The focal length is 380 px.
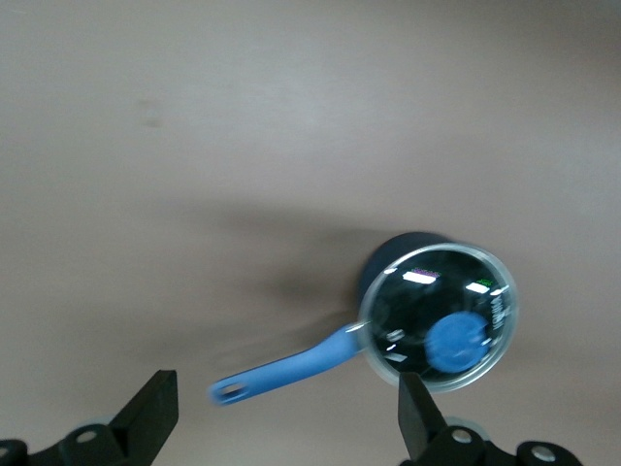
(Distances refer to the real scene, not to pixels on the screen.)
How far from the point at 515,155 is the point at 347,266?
24.7 cm

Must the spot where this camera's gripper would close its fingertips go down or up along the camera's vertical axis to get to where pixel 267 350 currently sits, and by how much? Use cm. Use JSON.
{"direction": "down", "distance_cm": 8.7}

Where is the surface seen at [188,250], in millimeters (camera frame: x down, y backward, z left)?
(17, -462, 153)

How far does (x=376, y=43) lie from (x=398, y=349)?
34.6cm

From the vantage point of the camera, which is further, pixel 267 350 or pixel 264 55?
pixel 267 350

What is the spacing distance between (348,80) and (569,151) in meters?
0.286

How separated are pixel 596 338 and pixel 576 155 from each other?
256mm

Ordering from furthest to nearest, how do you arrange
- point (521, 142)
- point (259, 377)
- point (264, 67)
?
point (521, 142), point (264, 67), point (259, 377)

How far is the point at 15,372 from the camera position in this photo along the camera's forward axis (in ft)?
1.586

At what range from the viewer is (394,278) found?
39.5cm

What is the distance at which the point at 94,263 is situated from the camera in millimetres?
459

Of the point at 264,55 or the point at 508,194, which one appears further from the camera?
the point at 508,194

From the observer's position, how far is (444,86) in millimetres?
437

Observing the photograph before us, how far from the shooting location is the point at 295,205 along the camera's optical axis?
0.457 m

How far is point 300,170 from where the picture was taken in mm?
448

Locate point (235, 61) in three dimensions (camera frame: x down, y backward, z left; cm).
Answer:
(-19.7, -41.9, 8.8)

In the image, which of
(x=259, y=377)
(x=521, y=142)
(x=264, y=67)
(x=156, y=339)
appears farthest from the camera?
(x=156, y=339)

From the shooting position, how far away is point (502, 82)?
0.439 m

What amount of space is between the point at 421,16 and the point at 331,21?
102 mm

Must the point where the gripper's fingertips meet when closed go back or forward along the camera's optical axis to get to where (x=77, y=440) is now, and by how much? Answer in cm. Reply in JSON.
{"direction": "back", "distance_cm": 6.2}

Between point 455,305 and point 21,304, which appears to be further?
point 21,304

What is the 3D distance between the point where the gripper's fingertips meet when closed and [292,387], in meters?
0.372

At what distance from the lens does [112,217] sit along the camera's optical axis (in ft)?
1.470

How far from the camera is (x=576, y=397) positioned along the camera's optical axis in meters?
0.536

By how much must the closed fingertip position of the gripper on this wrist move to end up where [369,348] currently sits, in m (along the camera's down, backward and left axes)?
(0.060, -0.250, -0.072)

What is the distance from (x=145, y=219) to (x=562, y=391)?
0.614 meters

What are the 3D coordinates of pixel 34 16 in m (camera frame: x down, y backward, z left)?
(-0.235, -0.400, 0.298)
